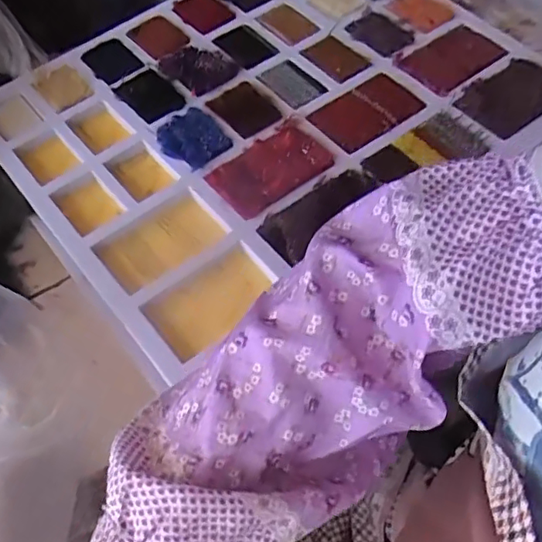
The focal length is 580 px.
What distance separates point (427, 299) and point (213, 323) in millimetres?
201

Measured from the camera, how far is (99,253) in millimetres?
426

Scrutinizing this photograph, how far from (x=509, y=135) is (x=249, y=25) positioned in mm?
261

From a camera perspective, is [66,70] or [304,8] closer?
[66,70]

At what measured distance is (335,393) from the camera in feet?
0.888

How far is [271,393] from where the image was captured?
0.262 m

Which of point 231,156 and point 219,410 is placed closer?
point 219,410

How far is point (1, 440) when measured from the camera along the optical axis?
0.318m

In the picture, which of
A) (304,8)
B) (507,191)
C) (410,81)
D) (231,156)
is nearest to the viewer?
(507,191)

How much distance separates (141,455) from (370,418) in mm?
109

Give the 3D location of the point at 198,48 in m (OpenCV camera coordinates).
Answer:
(-0.069, -0.207, 0.550)

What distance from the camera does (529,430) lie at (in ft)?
0.798

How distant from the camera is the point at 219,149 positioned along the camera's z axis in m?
0.480

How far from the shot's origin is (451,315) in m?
0.238

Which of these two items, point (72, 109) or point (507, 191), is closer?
point (507, 191)

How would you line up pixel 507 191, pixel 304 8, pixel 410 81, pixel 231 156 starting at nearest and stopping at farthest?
pixel 507 191, pixel 231 156, pixel 410 81, pixel 304 8

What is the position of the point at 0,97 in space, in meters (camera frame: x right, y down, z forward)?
(-0.252, -0.162, 0.531)

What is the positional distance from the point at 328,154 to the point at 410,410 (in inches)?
9.94

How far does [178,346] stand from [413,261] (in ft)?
0.658

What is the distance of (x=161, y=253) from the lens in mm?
439

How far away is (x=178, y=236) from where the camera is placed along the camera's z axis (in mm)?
446

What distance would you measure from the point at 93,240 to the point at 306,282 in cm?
22.0

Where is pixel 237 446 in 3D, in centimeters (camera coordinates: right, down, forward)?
(-1.5, 7.9, 25.6)
